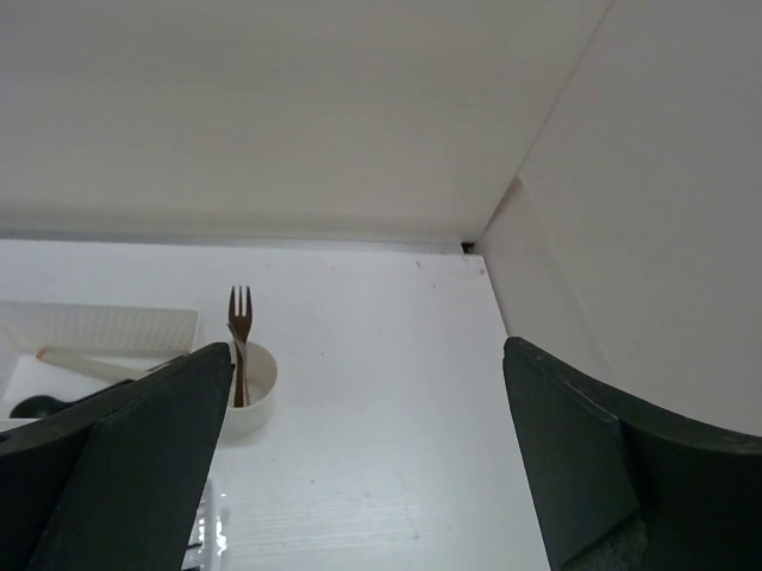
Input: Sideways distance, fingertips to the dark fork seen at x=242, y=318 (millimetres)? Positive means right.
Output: -136
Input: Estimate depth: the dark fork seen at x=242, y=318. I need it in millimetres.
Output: 475
